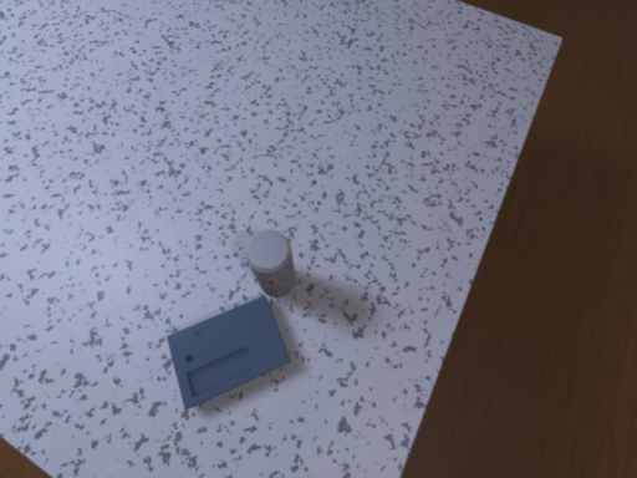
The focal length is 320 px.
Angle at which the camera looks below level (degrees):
67°
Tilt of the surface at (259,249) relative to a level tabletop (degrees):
0°
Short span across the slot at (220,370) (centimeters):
3.0 cm
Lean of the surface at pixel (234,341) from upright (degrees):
89°
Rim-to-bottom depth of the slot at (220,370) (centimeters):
0.5 cm
